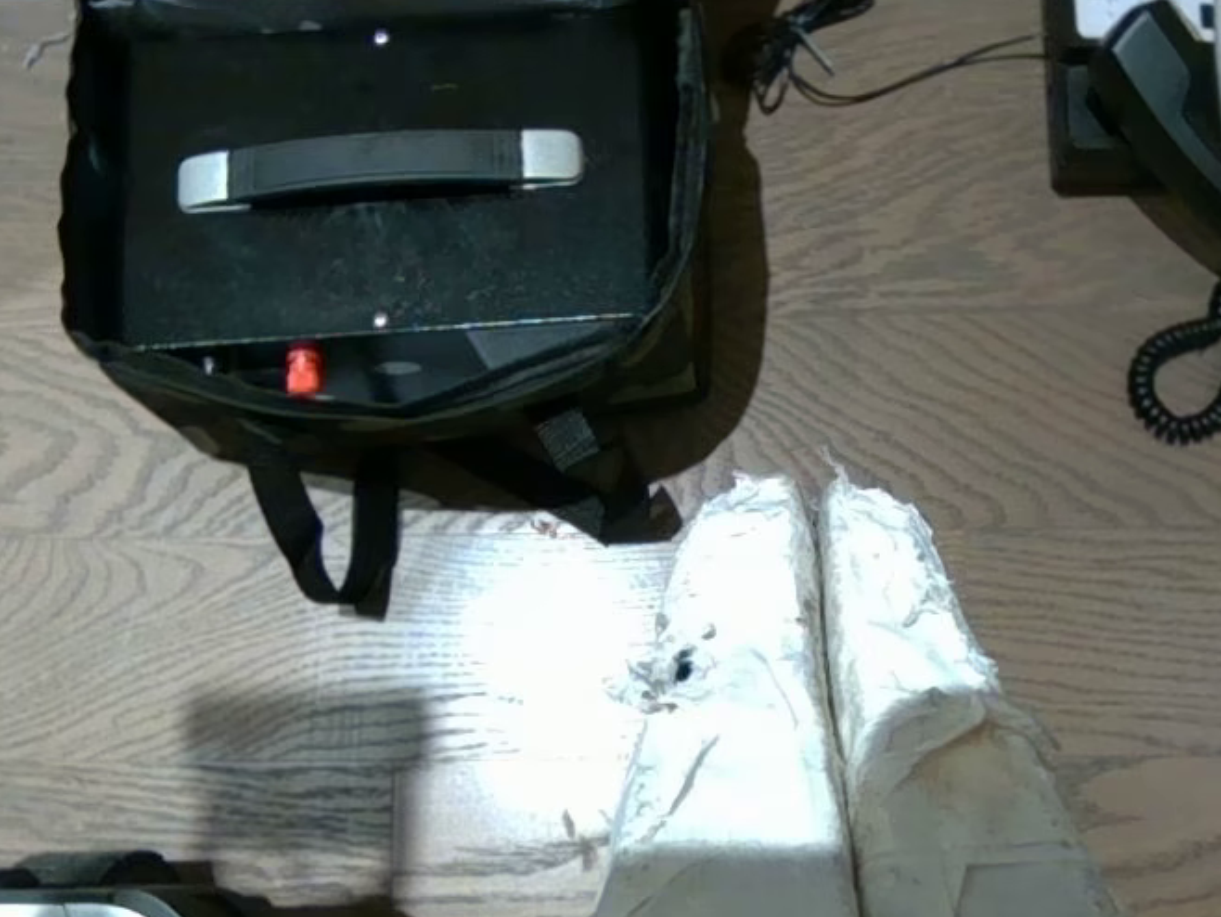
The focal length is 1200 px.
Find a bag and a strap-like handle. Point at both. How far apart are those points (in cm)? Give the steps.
Bag: at (392, 127), depth: about 59.2 cm
Strap-like handle: at (284, 503), depth: about 60.7 cm
Gap across the image: about 19.6 cm
Depth gap = 60.7 - 59.2 = 1.5 cm
Total distance = sqrt(gap across the image^2 + depth gap^2) = sqrt(19.6^2 + 1.5^2) = 19.7 cm
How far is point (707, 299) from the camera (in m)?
0.679
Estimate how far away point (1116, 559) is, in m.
0.698
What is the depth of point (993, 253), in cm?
73.6
